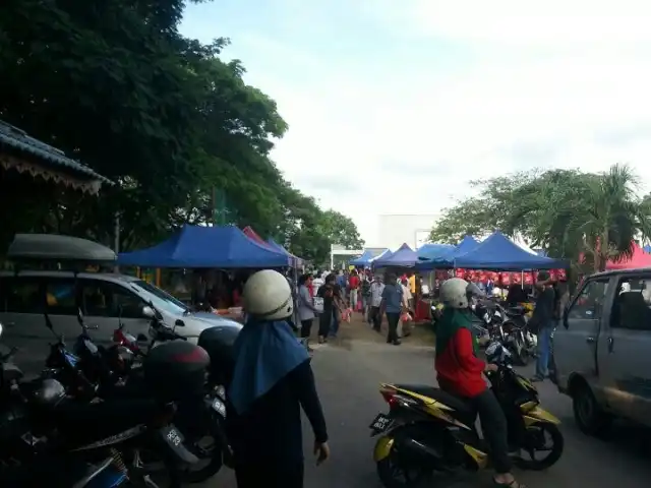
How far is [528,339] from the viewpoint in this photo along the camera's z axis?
14.1 m

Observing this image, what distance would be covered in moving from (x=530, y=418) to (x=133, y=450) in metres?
3.25

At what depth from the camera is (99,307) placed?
1055 centimetres

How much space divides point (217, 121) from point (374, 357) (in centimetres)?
845

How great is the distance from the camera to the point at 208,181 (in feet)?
61.9

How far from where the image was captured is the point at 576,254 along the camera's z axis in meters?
16.9

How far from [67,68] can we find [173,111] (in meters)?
1.89

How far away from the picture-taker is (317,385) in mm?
10852

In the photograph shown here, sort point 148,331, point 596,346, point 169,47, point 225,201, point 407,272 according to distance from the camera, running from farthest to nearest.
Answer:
1. point 407,272
2. point 225,201
3. point 169,47
4. point 148,331
5. point 596,346

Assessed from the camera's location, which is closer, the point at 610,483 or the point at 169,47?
the point at 610,483

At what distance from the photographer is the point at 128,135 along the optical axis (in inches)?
422

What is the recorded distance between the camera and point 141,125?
34.2 ft

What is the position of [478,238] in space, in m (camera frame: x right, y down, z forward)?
(7.47, -0.27, 35.00)

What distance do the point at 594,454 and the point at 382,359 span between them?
7.33m

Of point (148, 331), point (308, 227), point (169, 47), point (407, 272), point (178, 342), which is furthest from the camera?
point (308, 227)

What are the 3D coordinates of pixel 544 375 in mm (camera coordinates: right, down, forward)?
(3469, 2084, 11344)

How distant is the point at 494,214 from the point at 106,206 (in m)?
25.3

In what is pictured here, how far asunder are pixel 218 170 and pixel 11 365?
14.2m

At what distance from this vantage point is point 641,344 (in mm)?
6250

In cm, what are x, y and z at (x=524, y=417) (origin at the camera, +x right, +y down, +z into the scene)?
(164, 143, 593)

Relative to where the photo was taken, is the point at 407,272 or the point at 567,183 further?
the point at 407,272

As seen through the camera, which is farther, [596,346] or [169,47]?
[169,47]

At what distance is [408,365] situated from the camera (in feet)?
42.5
